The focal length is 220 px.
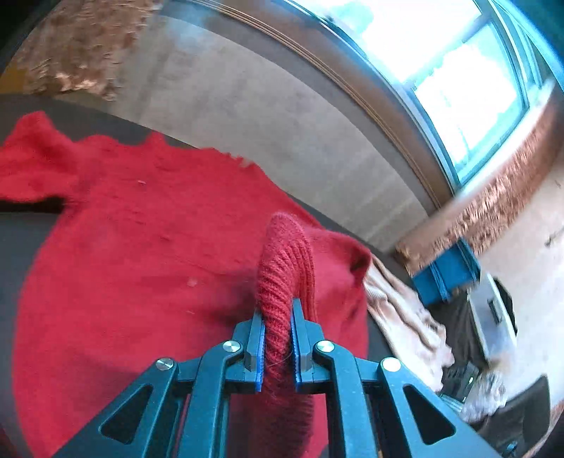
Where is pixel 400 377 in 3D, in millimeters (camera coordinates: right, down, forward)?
(39, 43, 52)

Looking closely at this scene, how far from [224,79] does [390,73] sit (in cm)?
51.0

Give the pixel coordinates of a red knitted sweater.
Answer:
(141, 253)

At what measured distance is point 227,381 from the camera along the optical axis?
0.061 m

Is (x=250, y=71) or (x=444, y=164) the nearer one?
(x=250, y=71)

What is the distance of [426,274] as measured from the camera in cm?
92.7

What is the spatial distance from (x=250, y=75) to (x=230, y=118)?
14.9 centimetres

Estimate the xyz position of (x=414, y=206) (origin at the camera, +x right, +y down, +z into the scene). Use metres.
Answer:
(0.628, -0.175, 0.858)

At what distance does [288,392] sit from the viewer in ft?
0.271

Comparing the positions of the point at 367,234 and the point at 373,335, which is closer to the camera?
the point at 373,335

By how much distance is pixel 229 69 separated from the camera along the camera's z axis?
1.476ft

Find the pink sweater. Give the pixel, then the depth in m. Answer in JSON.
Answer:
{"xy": [398, 310], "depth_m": 0.480}

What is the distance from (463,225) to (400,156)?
17.90 inches

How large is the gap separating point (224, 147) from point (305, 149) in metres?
0.266

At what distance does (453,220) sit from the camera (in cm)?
74.7

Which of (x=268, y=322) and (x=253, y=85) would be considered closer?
(x=268, y=322)

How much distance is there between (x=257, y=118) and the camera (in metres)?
0.577

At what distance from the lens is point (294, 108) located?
22.07 inches

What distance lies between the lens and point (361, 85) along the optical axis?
494 mm

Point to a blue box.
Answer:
(444, 278)
